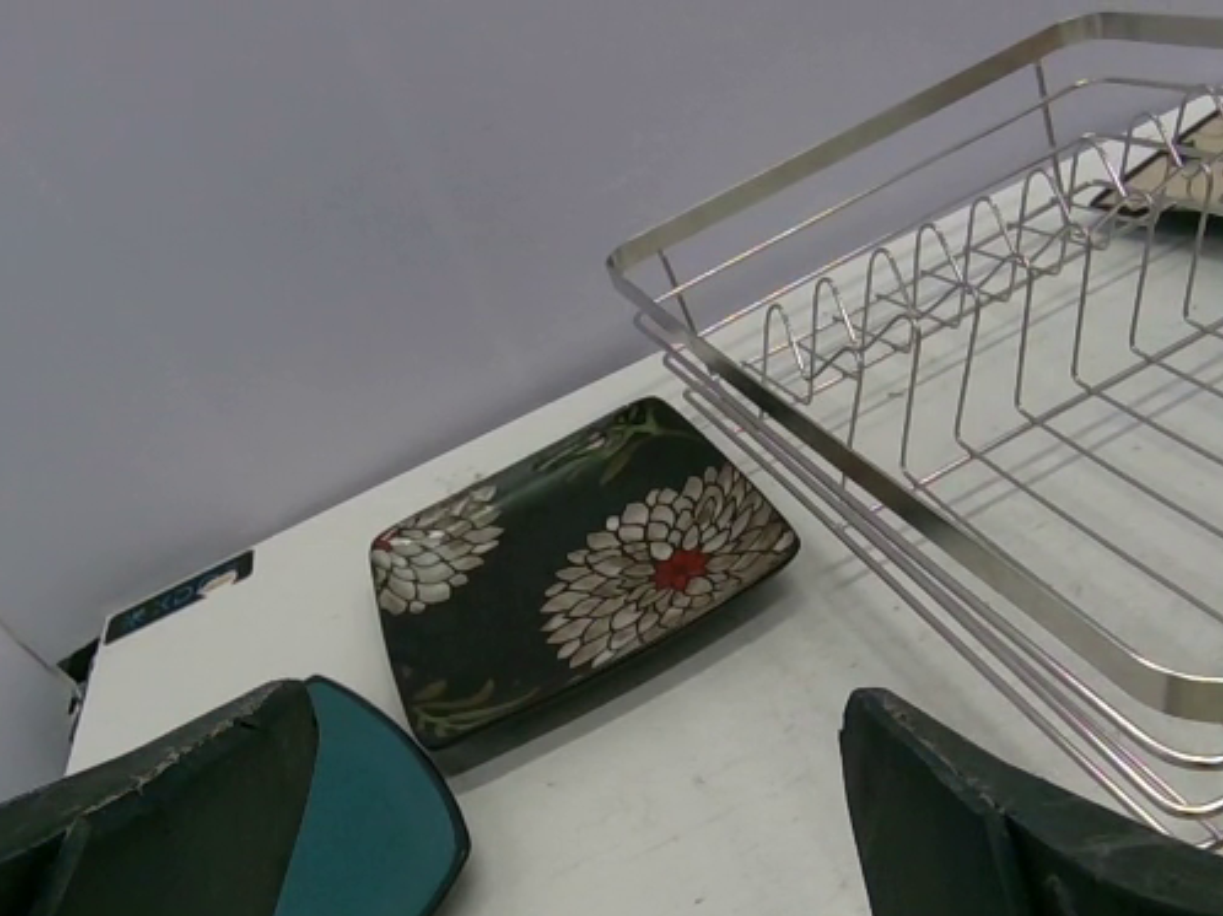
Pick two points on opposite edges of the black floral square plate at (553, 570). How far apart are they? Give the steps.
Actual size ≈ 19.6 cm
Edge pixels: (390, 654), (742, 474)
Size in the image = √((742 − 390)² + (654 − 474)²) = 395 px
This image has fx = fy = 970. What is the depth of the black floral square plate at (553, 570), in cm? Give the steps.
Distance from the camera = focal length × actual size ÷ size in the image = 970 × 19.6 ÷ 395 = 48.1 cm
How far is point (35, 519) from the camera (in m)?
0.616
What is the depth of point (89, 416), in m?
0.590
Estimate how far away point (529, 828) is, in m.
0.392
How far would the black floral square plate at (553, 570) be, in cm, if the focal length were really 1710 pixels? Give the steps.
Distance from the camera = focal length × actual size ÷ size in the image = 1710 × 19.6 ÷ 395 = 84.9 cm
